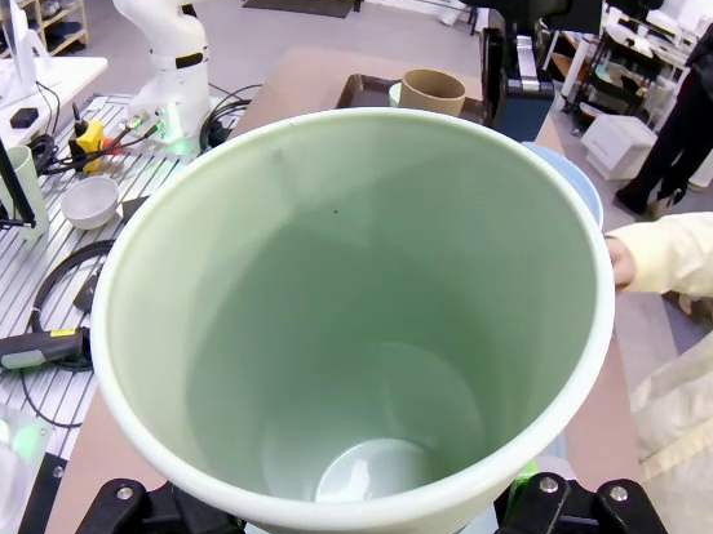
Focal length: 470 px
Which sits closer to the camera, the surface at (22, 179) or the surface at (593, 472), in this frame?
The closer one is the surface at (593, 472).

what depth is the surface at (101, 179) at
Use m.
Around 0.763 meters.

The surface at (593, 472) from the surface at (69, 13), distance (m)?
Around 3.708 meters.

Which is nearer to the camera, would you say: the surface at (53, 213) or the surface at (106, 102)?
The surface at (53, 213) is in front.

How far is the surface at (106, 10) from me, looking through this camera (m)?
3.341 meters.

Range to the surface at (69, 13) (m)?
Around 2.531 meters.

Distance of the surface at (106, 102) relative to the surface at (53, 213) (m)?
I get 0.397 meters.

How far apart, point to point, are the surface at (101, 179) and the surface at (22, 179) (m)?
0.164 meters or so.

